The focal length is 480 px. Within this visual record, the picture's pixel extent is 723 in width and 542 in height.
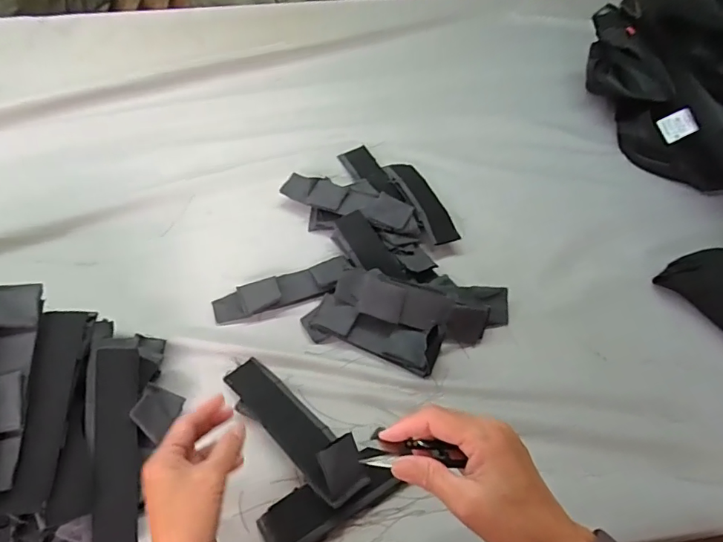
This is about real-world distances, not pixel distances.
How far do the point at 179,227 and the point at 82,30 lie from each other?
0.743 meters

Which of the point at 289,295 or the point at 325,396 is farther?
the point at 289,295

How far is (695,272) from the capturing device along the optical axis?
0.587 metres

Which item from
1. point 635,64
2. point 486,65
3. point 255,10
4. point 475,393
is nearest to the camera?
point 475,393

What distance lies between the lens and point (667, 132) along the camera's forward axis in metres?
0.712

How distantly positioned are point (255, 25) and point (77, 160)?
52.7 centimetres

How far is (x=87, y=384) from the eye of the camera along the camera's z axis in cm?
47.6

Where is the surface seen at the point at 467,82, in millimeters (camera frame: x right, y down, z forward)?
(209, -373, 954)

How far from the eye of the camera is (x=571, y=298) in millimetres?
602

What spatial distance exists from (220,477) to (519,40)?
0.995 metres

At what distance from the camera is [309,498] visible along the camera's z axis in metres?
0.456

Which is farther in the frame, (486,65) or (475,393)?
(486,65)

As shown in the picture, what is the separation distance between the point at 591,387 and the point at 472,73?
672 millimetres

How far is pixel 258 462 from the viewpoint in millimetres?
485

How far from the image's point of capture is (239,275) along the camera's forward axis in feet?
2.119

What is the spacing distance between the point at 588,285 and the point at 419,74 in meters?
0.591

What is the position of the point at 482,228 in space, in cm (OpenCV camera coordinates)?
(16.9, -6.0, 67.9)

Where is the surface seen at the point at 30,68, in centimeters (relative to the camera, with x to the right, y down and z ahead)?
(-69.4, -42.3, 101.2)

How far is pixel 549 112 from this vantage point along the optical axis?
33.66 inches

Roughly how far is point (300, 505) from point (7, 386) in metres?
0.284

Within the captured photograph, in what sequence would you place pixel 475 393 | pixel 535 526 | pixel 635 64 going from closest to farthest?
pixel 535 526 < pixel 475 393 < pixel 635 64

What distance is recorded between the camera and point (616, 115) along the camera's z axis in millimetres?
821

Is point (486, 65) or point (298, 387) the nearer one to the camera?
point (298, 387)
